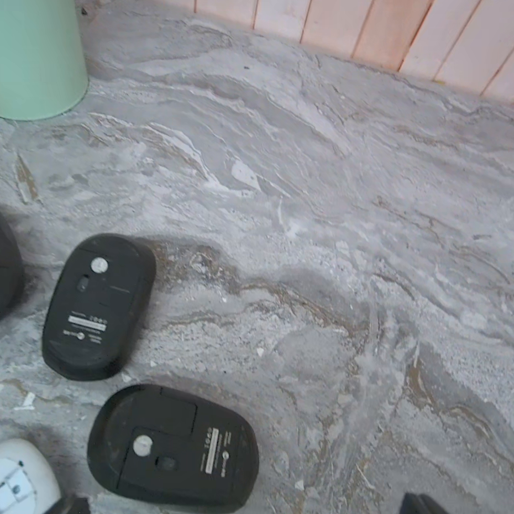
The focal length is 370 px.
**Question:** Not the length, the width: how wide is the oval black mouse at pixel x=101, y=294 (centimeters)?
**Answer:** 6

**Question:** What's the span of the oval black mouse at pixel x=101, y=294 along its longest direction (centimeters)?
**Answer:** 9

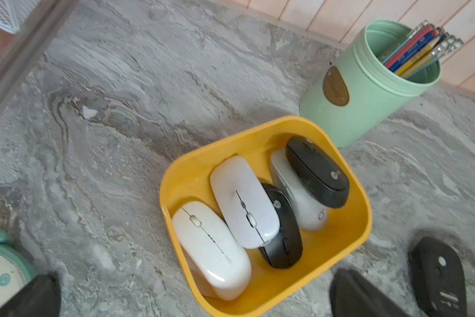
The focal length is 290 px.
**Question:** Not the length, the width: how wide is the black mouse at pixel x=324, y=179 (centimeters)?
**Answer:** 4

